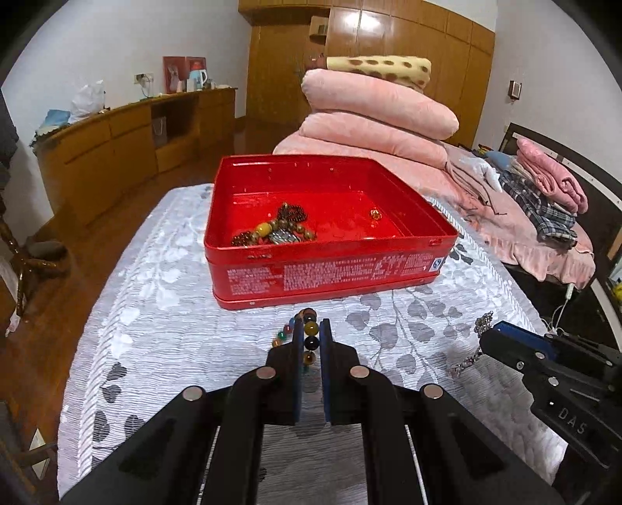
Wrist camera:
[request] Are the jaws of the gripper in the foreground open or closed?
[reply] Slightly open, nearly closed
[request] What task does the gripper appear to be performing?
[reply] Placing beaded jewellery into a container
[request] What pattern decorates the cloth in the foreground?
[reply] Leaves on branches
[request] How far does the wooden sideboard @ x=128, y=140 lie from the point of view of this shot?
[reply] 103.6 cm
